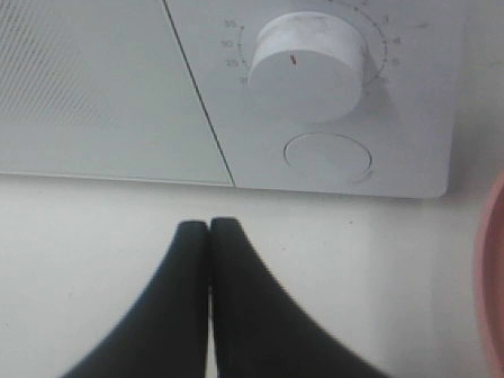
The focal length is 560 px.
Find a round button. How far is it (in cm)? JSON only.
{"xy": [327, 158], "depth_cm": 23.4}
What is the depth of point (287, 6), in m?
0.18
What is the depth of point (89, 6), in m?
0.20
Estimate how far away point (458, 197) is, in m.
0.26
